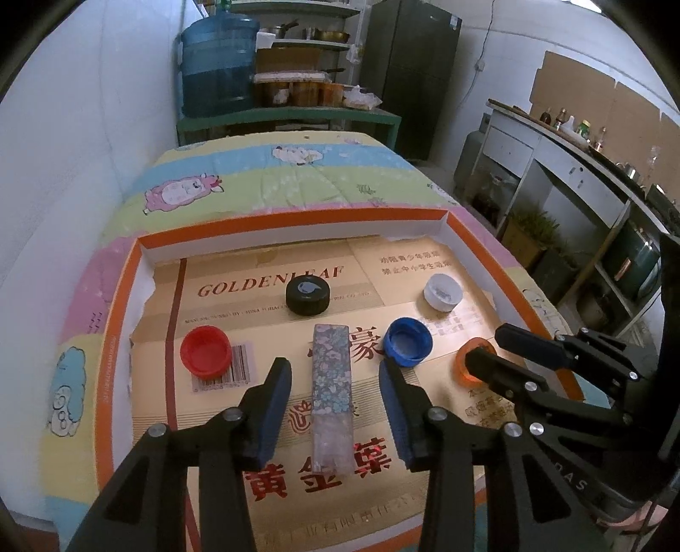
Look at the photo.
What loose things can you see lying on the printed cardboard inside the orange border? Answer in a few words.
Five coloured caps and a floral block
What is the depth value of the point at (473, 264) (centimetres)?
22.4
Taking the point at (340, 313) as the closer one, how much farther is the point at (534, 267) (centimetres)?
82.8
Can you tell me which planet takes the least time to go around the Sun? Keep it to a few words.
Mercury, about 88 days
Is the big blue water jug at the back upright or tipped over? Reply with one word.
Upright
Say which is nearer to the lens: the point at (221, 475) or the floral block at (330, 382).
point at (221, 475)
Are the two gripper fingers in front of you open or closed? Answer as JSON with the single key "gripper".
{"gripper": "open"}
